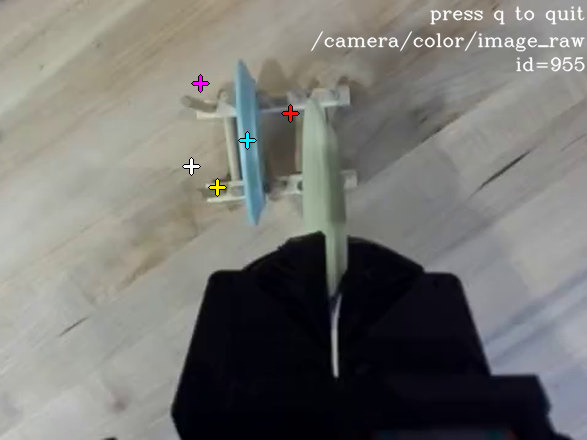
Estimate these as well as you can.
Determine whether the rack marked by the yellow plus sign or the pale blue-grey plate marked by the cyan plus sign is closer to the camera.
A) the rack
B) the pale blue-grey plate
B) the pale blue-grey plate
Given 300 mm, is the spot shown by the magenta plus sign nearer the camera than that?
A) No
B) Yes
A) No
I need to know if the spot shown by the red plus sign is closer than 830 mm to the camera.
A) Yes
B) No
A) Yes
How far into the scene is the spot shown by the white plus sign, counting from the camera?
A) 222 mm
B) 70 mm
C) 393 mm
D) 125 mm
C) 393 mm
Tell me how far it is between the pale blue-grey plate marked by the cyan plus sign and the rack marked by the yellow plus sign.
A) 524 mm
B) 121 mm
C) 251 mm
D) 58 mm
B) 121 mm
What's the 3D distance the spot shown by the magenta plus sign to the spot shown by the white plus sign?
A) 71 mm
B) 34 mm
A) 71 mm
